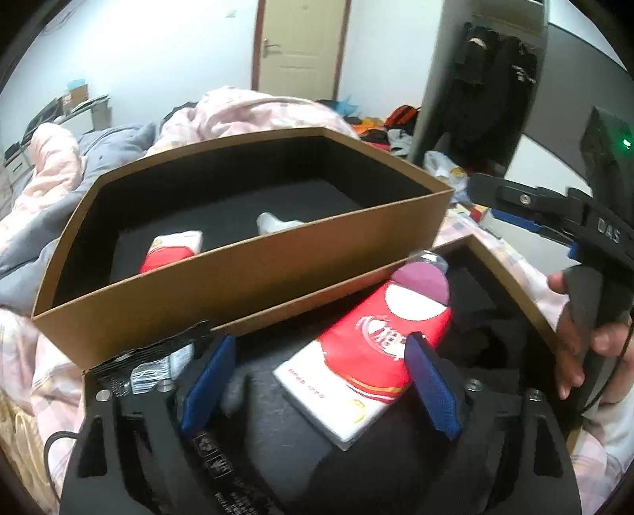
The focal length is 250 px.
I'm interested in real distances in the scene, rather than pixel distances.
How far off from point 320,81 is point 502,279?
248.6 centimetres

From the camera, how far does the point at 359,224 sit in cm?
13.9

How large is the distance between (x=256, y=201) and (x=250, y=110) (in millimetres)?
259

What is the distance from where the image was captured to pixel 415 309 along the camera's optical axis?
0.122 meters

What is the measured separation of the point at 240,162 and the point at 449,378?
30.9 cm

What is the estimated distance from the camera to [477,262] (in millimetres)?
201

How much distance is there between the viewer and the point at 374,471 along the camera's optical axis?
0.092 metres

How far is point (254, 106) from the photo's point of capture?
1.353 ft

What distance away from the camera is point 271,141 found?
292 mm

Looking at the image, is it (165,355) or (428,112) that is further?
(428,112)

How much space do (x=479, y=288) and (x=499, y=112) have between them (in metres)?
1.130

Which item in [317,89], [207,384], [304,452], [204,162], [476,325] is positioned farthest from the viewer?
[317,89]

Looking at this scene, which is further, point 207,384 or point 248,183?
point 248,183

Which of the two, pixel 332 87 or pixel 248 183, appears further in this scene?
pixel 332 87

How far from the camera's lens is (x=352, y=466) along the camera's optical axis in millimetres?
94

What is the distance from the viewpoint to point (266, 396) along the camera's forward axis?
122 millimetres

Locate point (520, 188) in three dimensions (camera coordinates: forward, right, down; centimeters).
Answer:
(9.2, 10.8, -3.8)

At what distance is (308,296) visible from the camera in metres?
0.131

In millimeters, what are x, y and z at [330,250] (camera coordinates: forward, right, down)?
(140, 8, -4)

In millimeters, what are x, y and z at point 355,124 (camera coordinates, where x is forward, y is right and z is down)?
(1806, 317, -1107)

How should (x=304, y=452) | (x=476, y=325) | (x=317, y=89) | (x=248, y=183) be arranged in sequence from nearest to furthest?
(x=304, y=452) → (x=476, y=325) → (x=248, y=183) → (x=317, y=89)

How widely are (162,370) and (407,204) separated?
0.563ft

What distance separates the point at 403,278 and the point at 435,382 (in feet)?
0.234
